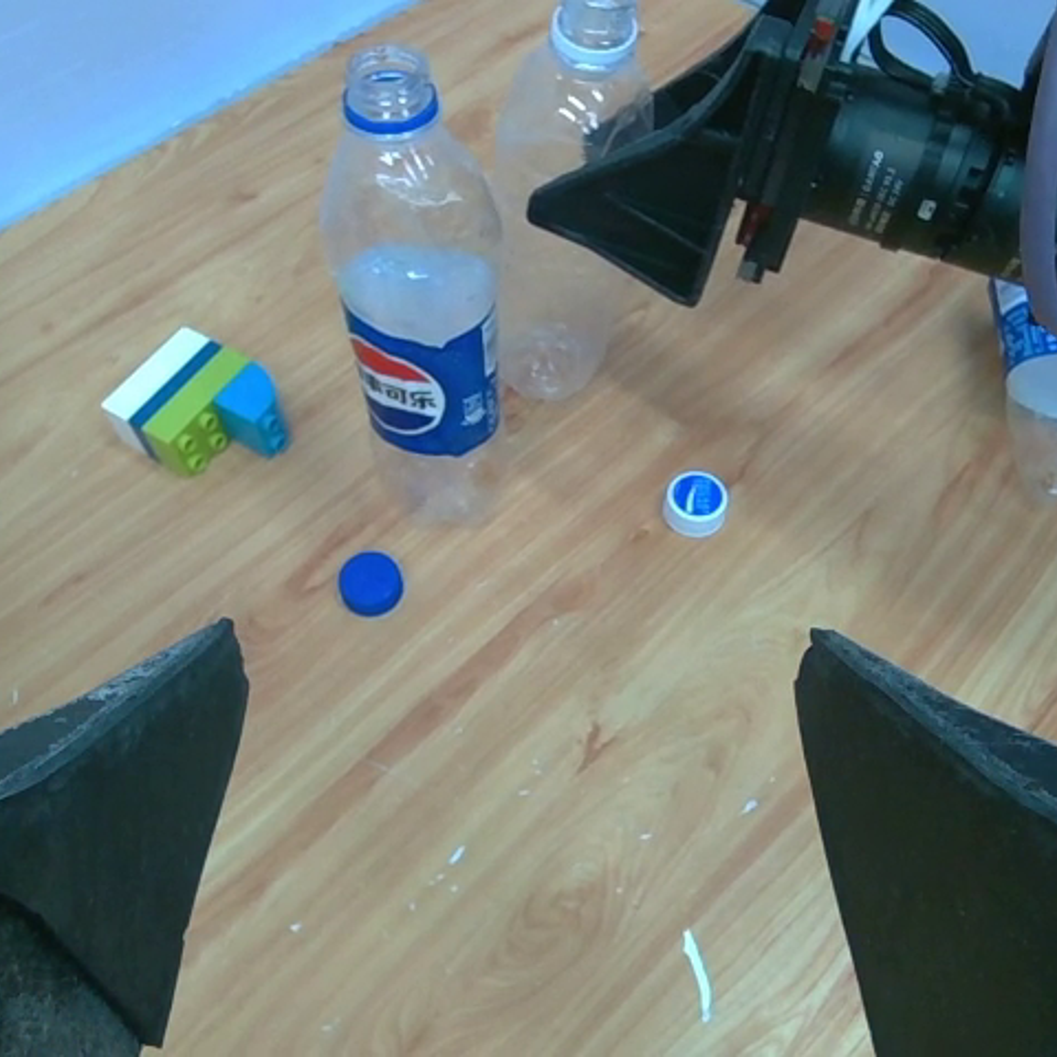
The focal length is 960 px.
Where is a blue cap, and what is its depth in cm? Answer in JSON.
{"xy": [366, 578], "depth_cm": 45.1}
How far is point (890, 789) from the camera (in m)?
0.112
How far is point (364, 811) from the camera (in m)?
0.406
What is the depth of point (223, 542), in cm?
47.7
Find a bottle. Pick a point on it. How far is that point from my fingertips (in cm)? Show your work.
Where the fingertips would meet: pixel (521, 649), depth ≈ 14.9 cm
Bottle: pixel (406, 208), depth ≈ 31.9 cm
Forward = object depth − fingertip depth = 31.9 − 14.9 = 17.0 cm
Right of the fingertips ≈ -4.0 cm
Down from the fingertips ≈ -12.8 cm
Straight-line distance = √(forward² + right² + down²) = √(17.0² + (-4.0)² + (-12.8)²) = 21.7 cm
